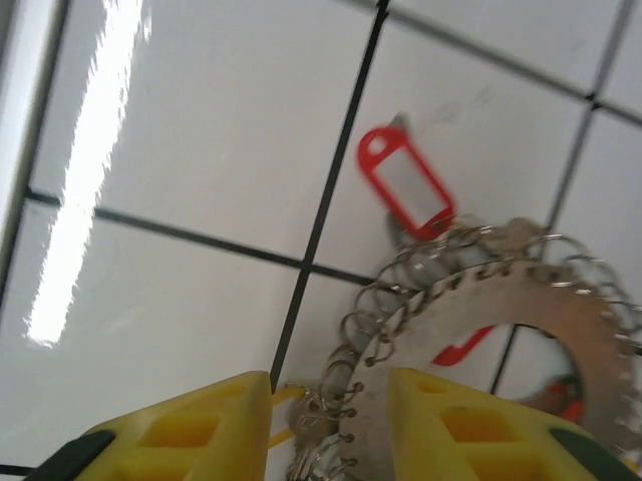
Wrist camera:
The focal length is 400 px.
Along the camera's viewing axis, the spot at 527,273 is 6.4 in out.
Measured from the camera, the spot at 200,130 is 5.4 in away.
The spot at 383,117 and the spot at 527,273 are 3.4 in apart.
The distance from the spot at 412,218 to the spot at 305,331 is 2.4 in.
The spot at 413,255 is at a depth of 6.3 in.
